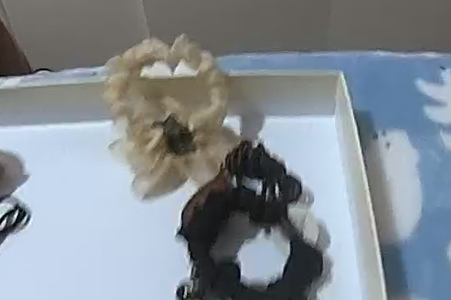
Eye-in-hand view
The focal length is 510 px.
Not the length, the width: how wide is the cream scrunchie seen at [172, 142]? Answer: In reality, the cream scrunchie seen at [172, 142] is 5.8 cm wide.
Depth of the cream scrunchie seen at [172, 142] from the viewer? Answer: The camera sees the cream scrunchie seen at [172, 142] at a depth of 27.0 cm.
